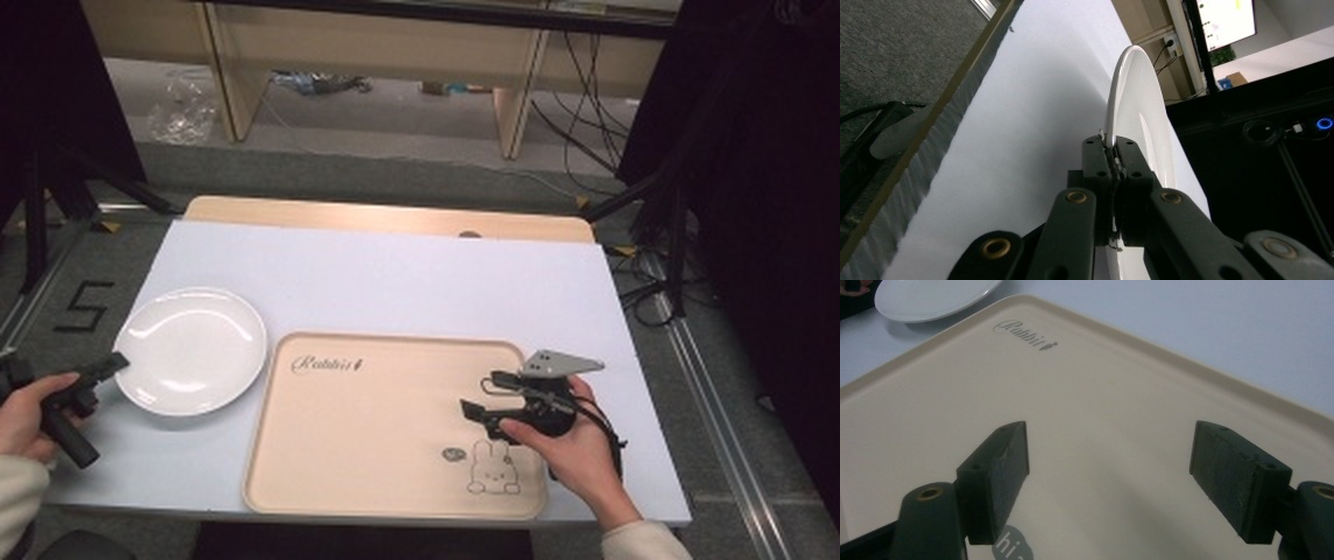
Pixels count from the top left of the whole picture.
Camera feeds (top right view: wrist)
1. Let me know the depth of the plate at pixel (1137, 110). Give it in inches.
9.8 in
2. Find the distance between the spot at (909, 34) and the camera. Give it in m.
0.708 m
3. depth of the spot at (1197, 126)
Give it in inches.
54.0 in
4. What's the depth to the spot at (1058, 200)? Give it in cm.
7.1 cm
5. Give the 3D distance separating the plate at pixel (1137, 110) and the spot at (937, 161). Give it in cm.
19.4 cm
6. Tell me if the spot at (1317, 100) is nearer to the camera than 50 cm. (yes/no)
No
